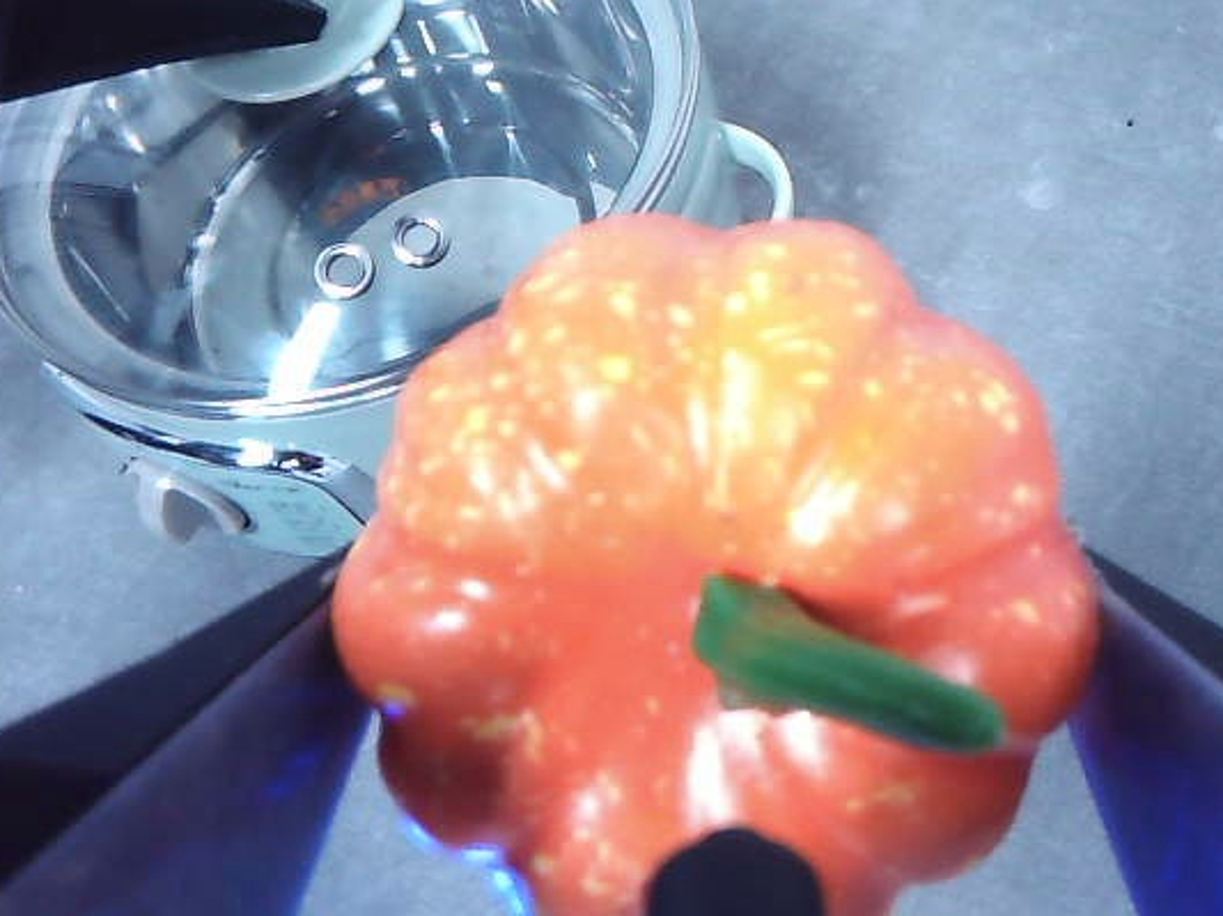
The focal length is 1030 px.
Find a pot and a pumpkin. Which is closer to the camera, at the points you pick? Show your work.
Pot: at (313, 115), depth: about 43.8 cm
Pumpkin: at (700, 480), depth: about 8.8 cm
Depths: 8.8 < 43.8
Closer: pumpkin
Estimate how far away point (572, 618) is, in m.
0.09
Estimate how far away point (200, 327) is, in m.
0.41
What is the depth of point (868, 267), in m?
0.10
